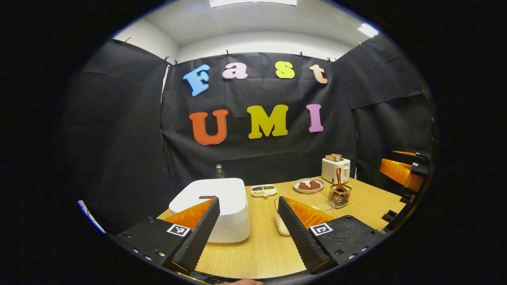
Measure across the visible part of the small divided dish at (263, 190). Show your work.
True size: about 15.4 cm
Edge pixels: (250, 190), (277, 190)
Size in the image = 277 - 250 = 27 px
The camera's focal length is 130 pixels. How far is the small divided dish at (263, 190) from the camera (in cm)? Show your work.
Depth = focal length * true size / size in the image = 130 * 15.4 / 27 = 74.1 cm
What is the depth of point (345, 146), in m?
0.916
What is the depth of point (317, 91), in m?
0.913
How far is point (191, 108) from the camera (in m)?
0.877
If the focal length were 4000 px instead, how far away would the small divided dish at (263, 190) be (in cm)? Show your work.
Depth = focal length * true size / size in the image = 4000 * 15.4 / 27 = 2281.5 cm
